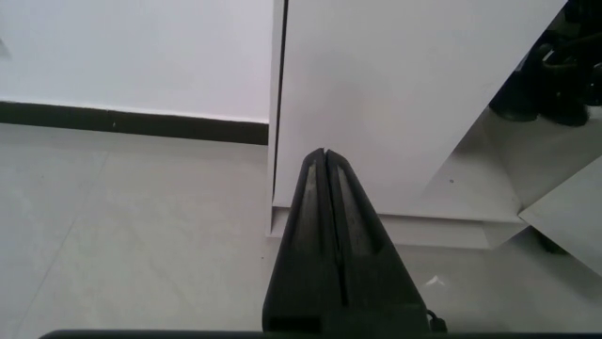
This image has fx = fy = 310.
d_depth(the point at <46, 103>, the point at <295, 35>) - 422 mm
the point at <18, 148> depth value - 731 mm
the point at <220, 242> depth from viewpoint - 663 mm
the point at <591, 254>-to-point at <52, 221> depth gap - 93 mm
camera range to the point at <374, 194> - 534 mm
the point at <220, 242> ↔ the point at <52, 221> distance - 360 mm
